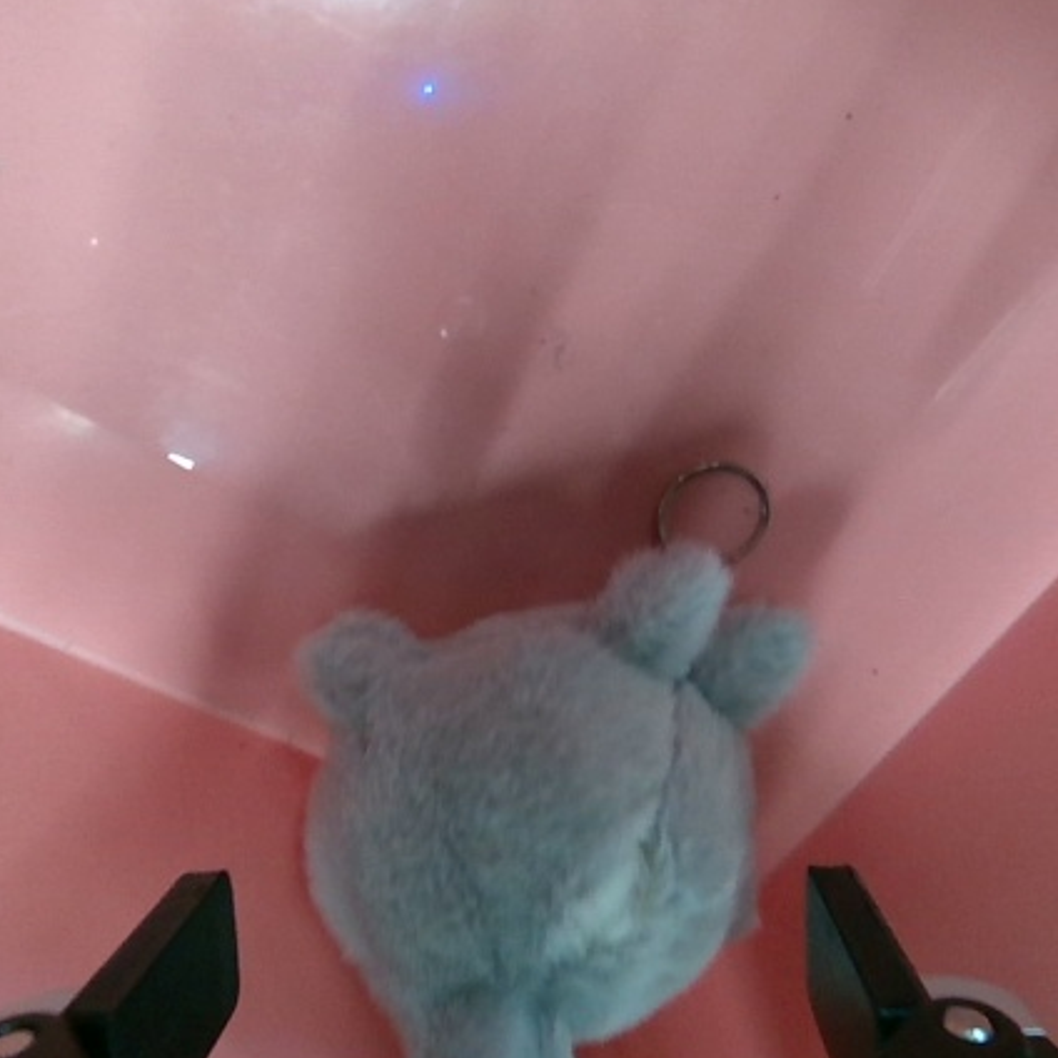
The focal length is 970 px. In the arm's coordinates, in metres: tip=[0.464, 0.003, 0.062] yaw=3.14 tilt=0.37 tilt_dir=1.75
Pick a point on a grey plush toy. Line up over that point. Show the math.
Grey plush toy: pixel (532, 867)
Spot straight below the gripper: (521, 883)
Gap right in the picture ≈ 0.002 m
Gap up in the picture ≈ 0.001 m
Picture right, in the arm's axes = (cos(yaw), sin(yaw)) = (cos(3.14), sin(3.14)) = (-1.000, 0.002)
Picture up, in the arm's axes = (-sin(yaw), cos(yaw)) = (-0.002, -1.000)
Move = gap right × picture right + gap up × picture up = 0.002 × (-1.000, 0.002) + 0.001 × (-0.002, -1.000) = (-0.002, -0.001) m
New position = tip + move = (0.464, 0.003) + (-0.002, -0.001) = (0.462, 0.002) m
Distance to move = √((-0.002)² + (-0.001)²) = 0.002 m
Already lined up (within 0.02 m)? 0.002 < 0.02, so yes
